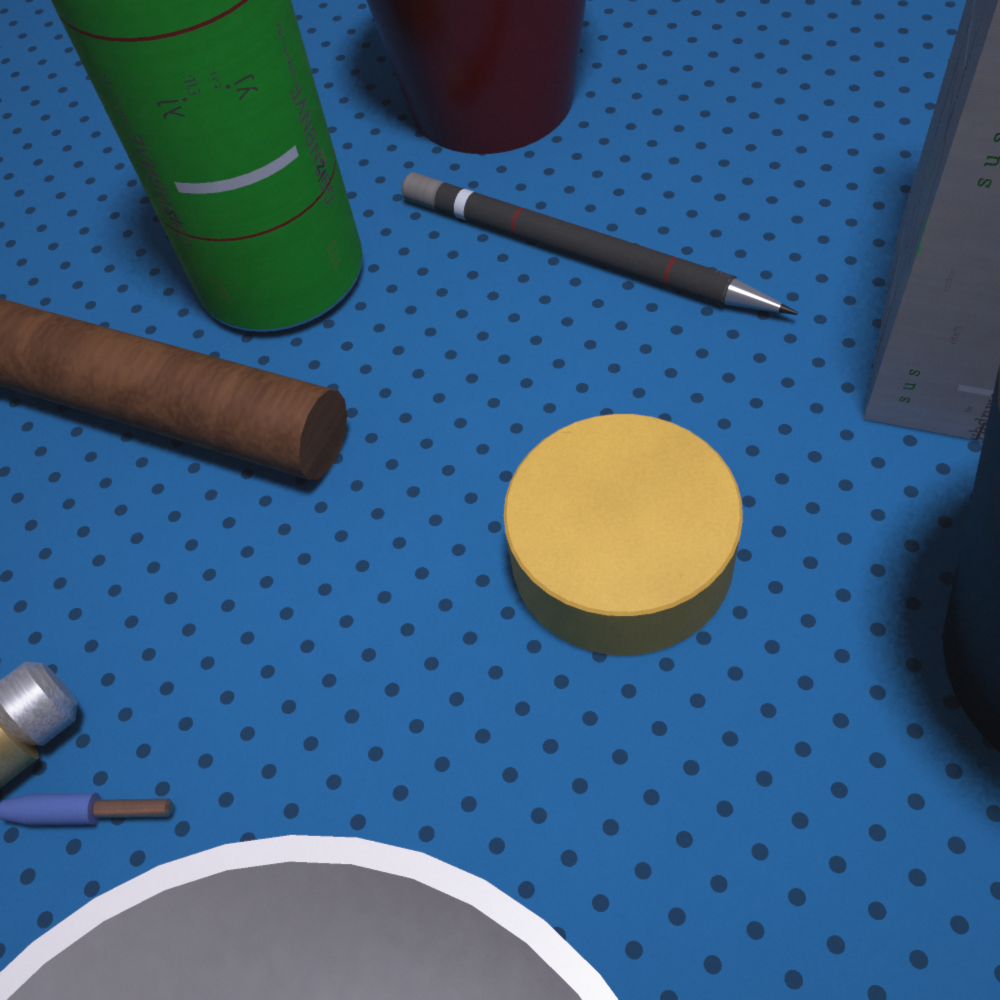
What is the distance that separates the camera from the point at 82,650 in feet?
0.869

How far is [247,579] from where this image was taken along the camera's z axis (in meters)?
0.271

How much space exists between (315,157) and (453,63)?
0.066 m

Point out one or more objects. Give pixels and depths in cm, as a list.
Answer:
- pen (588,244): 31.2 cm

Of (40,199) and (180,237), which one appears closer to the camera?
(180,237)

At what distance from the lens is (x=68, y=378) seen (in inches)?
11.29

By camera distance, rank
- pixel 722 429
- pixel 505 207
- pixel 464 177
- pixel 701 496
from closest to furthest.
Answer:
pixel 701 496
pixel 722 429
pixel 505 207
pixel 464 177

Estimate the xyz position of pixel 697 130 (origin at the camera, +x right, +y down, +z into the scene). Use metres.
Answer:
(0.065, -0.122, 0.346)

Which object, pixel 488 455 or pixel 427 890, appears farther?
pixel 488 455

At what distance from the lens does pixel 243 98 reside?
0.249 m

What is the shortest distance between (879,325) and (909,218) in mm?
32

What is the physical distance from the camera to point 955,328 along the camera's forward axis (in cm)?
24.1

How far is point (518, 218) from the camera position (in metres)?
0.320

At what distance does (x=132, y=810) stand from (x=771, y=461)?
7.01 inches

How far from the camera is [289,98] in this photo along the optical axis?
0.852 ft

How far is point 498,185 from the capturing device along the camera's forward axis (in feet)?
1.121

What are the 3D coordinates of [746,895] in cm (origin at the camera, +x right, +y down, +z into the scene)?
(5.1, 8.3, 21.8)

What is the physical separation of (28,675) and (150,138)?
0.132 m
